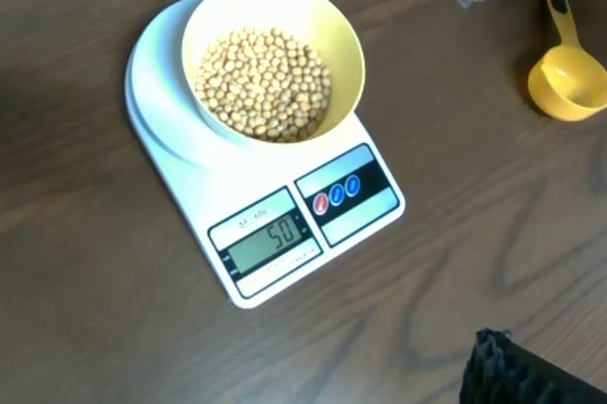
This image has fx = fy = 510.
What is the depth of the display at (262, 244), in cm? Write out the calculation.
Real size ≈ 5.1 cm
Edges: (233, 261), (294, 226)
Size in pixels = sqrt((294 - 233)^2 + (261 - 226)^2) = 70 px
Depth = focal length * real size / size in pixels = 510 * 5.1 / 70 = 37.2 cm
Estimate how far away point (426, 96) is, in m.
0.43
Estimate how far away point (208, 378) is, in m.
0.35
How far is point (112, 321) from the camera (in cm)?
34.6
